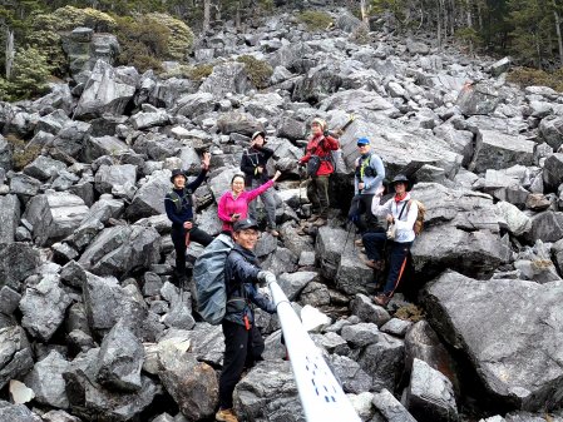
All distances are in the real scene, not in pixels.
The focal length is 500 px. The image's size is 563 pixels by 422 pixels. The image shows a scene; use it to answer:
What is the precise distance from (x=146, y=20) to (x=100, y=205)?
2690 cm

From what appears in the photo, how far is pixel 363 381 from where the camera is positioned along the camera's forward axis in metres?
7.83

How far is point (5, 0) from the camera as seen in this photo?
29.8m

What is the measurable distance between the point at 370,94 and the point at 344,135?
8937 mm

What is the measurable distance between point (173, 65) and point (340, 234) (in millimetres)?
24429

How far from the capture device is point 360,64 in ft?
103

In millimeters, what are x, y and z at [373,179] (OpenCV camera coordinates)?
(2007, -689, 10972)

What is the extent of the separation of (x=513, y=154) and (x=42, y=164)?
16.1 m

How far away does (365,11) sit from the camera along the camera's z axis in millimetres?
60480

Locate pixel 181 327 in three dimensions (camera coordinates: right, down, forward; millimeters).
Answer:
(-2028, 2355, 9989)

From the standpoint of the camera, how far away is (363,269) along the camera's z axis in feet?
35.5

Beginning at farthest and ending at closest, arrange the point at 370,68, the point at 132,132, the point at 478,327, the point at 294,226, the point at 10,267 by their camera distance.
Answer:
1. the point at 370,68
2. the point at 132,132
3. the point at 294,226
4. the point at 10,267
5. the point at 478,327

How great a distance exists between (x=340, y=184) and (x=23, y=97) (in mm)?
19786

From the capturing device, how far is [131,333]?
26.6 feet

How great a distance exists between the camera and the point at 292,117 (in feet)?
65.9

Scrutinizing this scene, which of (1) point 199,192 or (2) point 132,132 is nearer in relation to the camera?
(1) point 199,192

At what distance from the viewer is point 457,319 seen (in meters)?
8.52

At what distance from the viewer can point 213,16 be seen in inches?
2336

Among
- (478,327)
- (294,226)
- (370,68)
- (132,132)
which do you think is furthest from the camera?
(370,68)

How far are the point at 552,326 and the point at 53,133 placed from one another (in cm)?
1843

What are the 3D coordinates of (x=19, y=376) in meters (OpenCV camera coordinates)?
(-4.46, 2.82, 8.34)

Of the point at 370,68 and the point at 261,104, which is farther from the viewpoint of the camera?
the point at 370,68

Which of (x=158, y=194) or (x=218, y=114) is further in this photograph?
(x=218, y=114)
